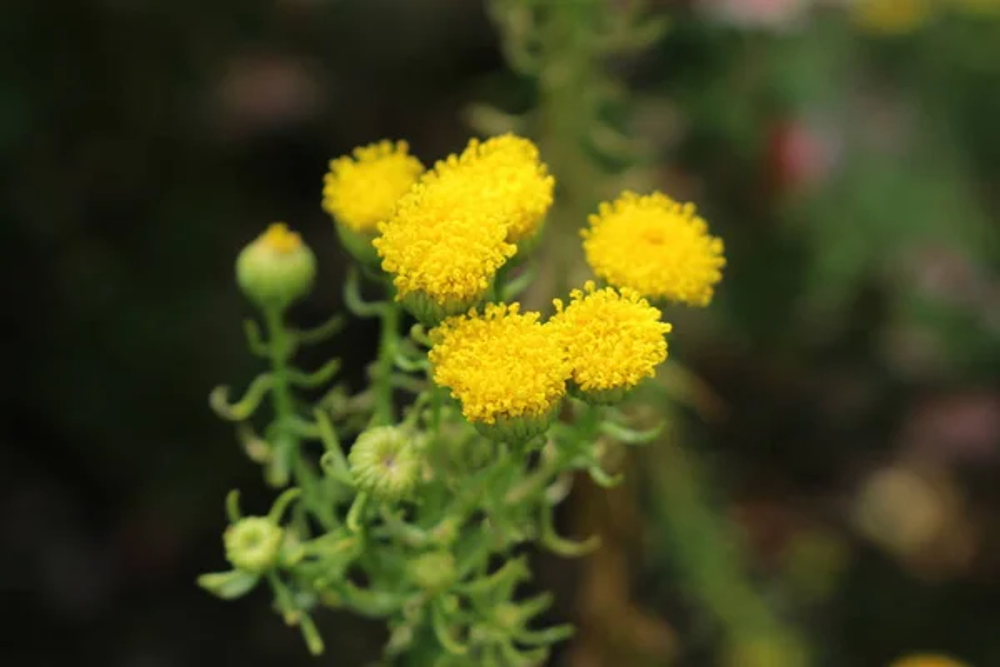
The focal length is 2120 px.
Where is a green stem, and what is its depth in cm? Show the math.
Pixel: (280, 396)
Endpoints: (275, 309), (285, 484)
Size in the image = √((285 - 275)² + (484 - 309)²) = 175 px
Actual size ≈ 1.2 cm
Distance from the camera = focal length · actual size / size in the image = 2120 · 1.2 / 175 = 14.5 cm
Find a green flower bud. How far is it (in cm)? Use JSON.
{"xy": [275, 267], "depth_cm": 14.9}
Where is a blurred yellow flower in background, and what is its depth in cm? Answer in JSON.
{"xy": [654, 249], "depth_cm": 14.3}
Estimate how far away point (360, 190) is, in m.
0.14
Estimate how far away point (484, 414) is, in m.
0.13
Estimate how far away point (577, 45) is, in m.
0.19
